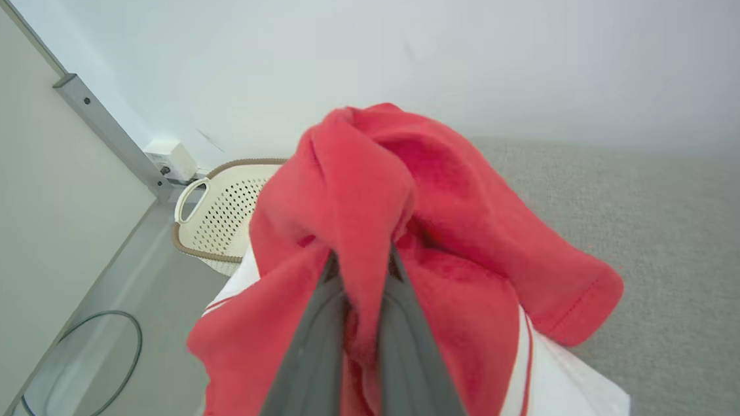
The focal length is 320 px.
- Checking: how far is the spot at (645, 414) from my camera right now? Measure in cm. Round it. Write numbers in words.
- Fourteen centimetres.
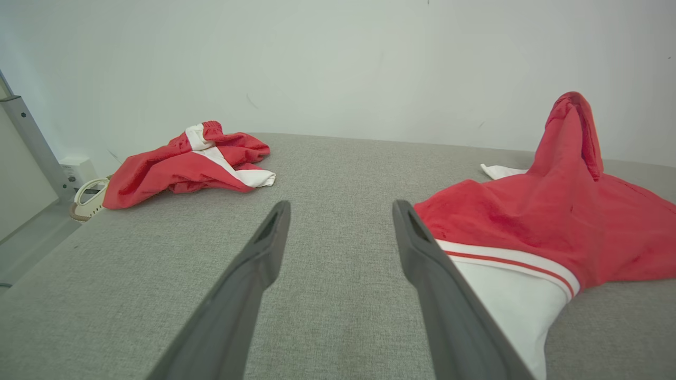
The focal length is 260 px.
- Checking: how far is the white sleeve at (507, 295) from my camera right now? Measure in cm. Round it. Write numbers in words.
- Eighteen centimetres.
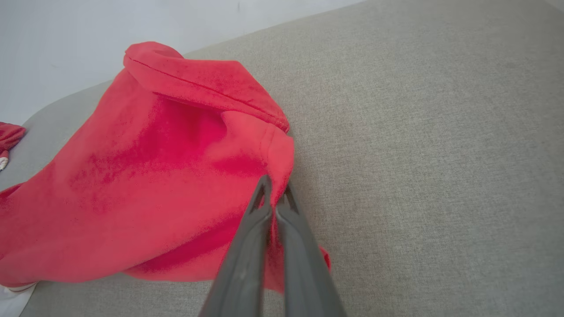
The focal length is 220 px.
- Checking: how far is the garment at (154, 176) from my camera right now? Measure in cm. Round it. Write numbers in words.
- Twenty centimetres.
